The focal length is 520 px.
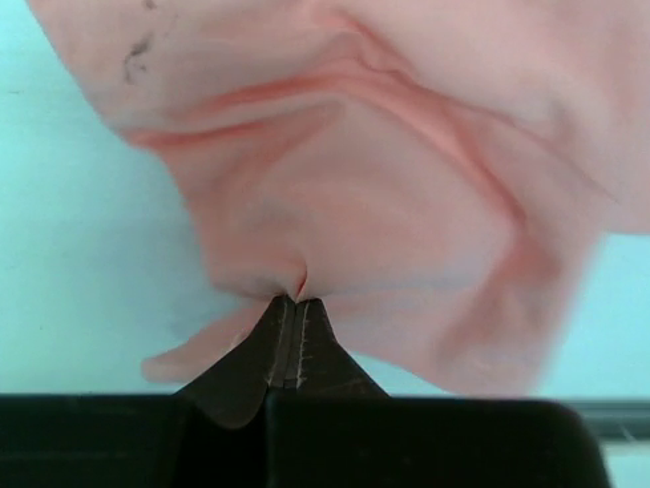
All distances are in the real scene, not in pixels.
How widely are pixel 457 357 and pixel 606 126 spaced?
4.16 inches

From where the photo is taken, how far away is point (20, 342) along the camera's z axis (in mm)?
207

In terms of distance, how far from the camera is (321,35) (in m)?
0.148

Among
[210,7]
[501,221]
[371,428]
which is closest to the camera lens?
[371,428]

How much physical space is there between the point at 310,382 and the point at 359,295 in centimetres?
11.1

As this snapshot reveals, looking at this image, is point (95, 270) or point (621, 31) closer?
point (621, 31)

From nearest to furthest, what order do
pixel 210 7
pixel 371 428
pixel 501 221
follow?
pixel 371 428 → pixel 210 7 → pixel 501 221

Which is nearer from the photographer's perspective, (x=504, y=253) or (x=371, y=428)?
(x=371, y=428)

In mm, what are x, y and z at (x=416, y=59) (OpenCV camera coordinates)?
(27, -54, 153)

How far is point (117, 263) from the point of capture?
0.192m

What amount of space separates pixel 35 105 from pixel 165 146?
0.132 feet

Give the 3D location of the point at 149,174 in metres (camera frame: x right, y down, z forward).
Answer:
(-0.059, -0.023, 0.173)

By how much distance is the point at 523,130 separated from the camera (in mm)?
169

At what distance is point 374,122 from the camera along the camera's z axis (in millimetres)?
165

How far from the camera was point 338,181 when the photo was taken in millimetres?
173

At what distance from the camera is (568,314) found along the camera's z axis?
21.7cm

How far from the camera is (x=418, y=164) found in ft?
0.566

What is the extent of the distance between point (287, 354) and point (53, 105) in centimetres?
11.5

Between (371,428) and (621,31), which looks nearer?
(371,428)

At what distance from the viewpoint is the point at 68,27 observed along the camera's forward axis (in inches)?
5.73

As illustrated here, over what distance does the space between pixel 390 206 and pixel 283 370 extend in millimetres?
98

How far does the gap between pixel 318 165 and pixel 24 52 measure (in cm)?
9.2

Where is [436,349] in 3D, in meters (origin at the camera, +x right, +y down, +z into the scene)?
(0.047, 0.044, 0.218)
